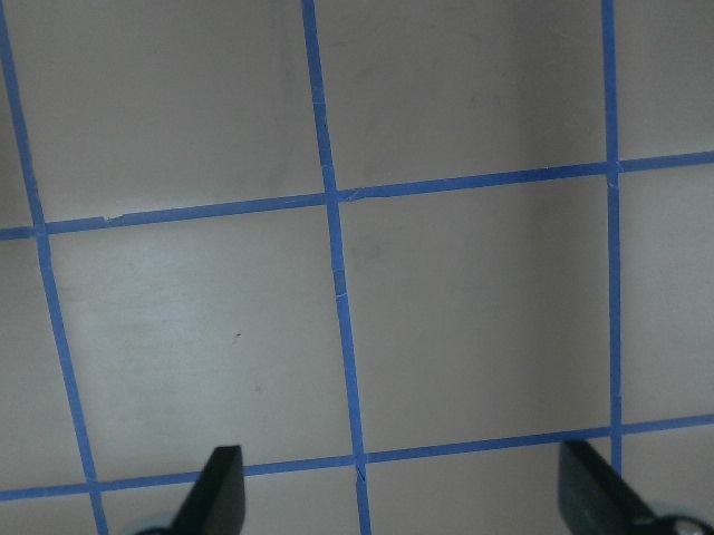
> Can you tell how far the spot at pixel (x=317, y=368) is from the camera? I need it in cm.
46.0 cm
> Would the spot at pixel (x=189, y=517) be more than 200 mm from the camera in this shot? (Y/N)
N
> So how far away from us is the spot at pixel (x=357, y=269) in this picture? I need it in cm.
44.5 cm
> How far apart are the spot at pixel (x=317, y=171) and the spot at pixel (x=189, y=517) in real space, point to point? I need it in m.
0.346 m
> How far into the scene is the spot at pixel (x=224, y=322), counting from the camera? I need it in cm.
45.0 cm
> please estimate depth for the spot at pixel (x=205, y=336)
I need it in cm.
45.2 cm
